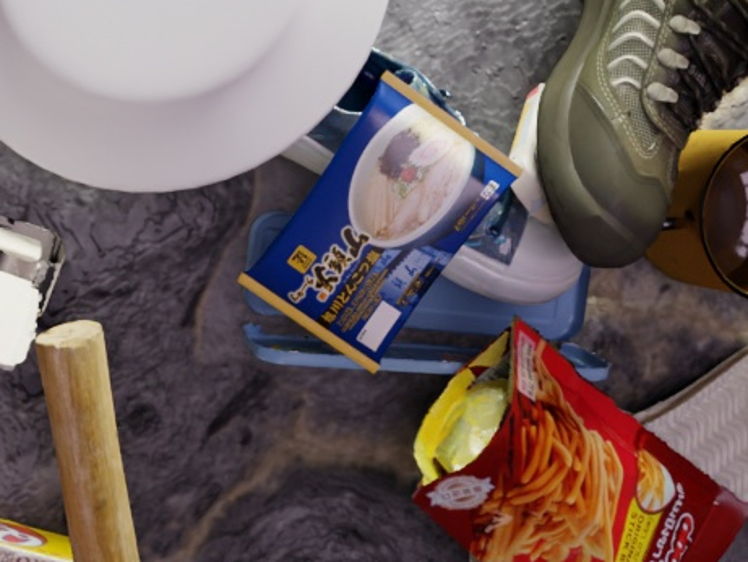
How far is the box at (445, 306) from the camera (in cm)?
84.0
